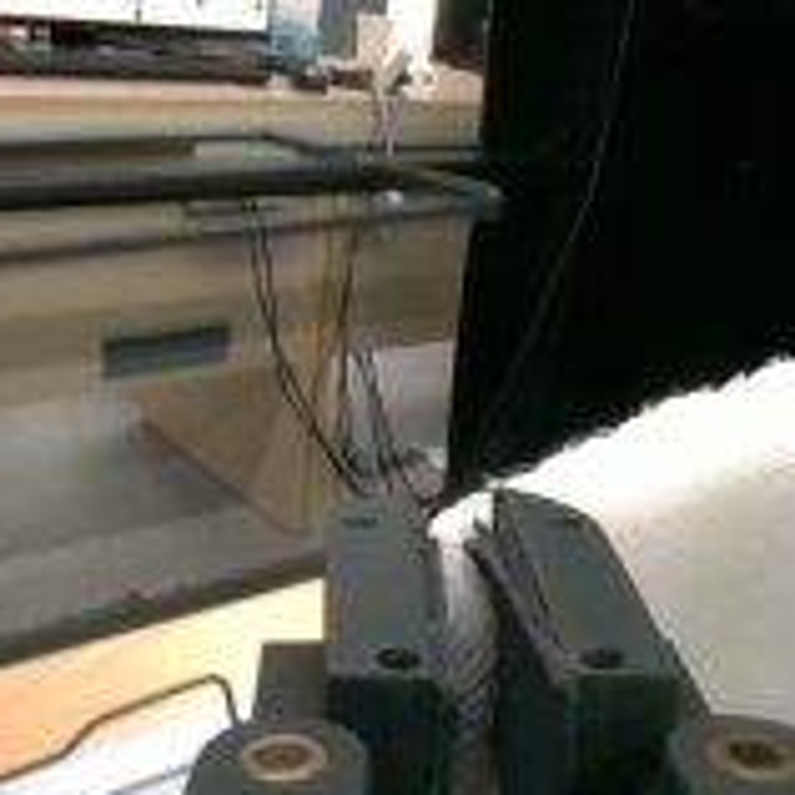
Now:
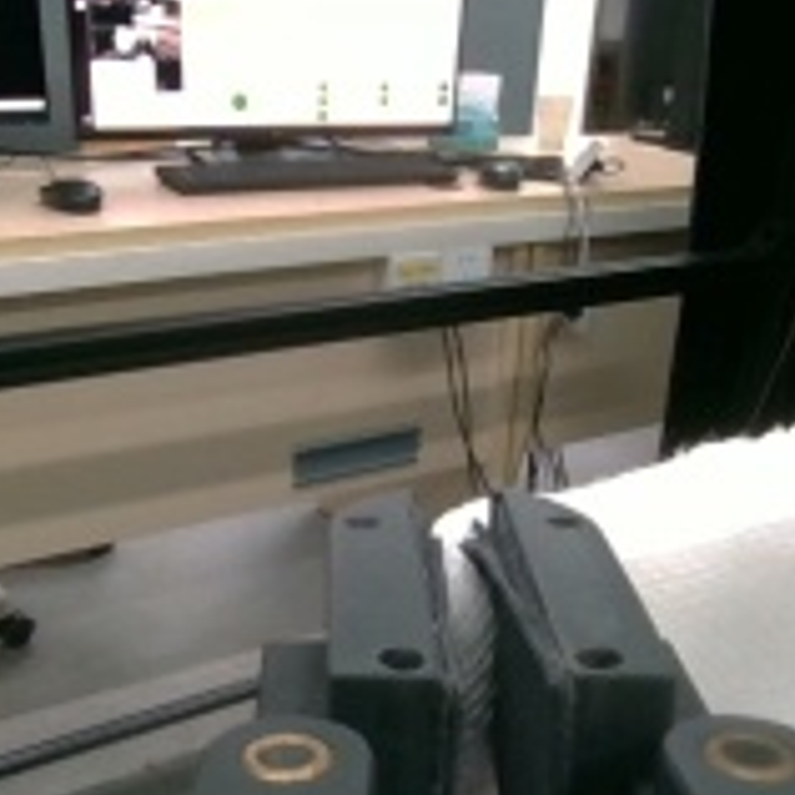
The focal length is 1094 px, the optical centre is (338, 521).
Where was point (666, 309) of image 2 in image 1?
[458, 230]
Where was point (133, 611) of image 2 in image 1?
out of view
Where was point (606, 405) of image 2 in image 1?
[407, 314]
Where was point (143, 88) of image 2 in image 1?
out of view
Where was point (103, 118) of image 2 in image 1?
out of view
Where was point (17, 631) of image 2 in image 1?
out of view
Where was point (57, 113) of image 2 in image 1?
out of view
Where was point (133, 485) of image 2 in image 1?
out of view
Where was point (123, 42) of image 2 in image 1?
out of view
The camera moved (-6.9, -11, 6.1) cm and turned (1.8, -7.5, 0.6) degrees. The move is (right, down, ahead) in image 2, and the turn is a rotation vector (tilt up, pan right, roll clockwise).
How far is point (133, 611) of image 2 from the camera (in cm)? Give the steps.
Same point in image 1: out of view, so can't triangulate
Estimated depth ~ 188.8 cm
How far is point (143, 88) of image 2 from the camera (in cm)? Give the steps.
Same point in image 1: out of view, so can't triangulate
Estimated depth ~ 154.7 cm
